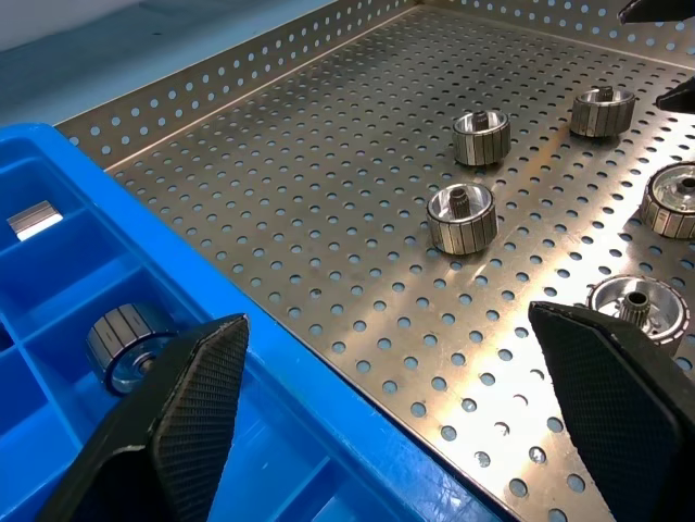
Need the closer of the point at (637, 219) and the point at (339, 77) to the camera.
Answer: the point at (637, 219)
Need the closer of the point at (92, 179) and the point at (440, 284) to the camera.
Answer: the point at (92, 179)
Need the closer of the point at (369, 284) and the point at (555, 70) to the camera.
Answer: the point at (369, 284)
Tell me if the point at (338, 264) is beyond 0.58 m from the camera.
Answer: no
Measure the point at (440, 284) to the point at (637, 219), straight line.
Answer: 0.126 m
